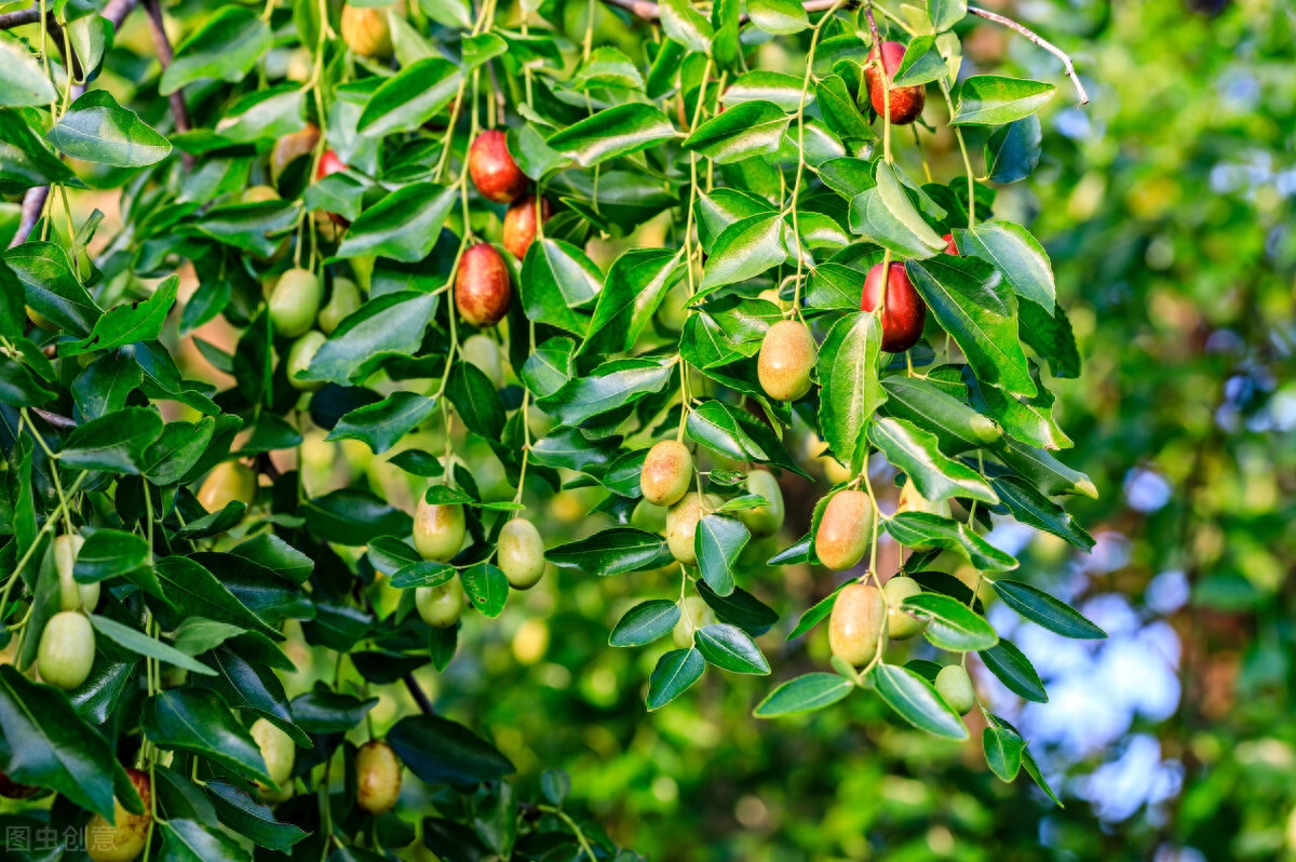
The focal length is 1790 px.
camera-to-yellow-green jujube near 856,623 distance ... 533 millimetres
the green leaf near 849,385 z-depth ... 551 millimetres
nearer to lens (the oval fruit near 894,306 / the spot at pixel 550,95) ... the oval fruit near 894,306
line length the yellow-green jujube near 856,623 to the oval fruit near 894,306 ... 113 millimetres
dist the green leaf near 849,385 to the spot at pixel 739,610 ... 115 millimetres
distance from camera to the spot at pixel 472,392 ... 697 millimetres
camera-nearest of the spot at pixel 38,658 and the spot at pixel 739,610 ... the spot at pixel 38,658
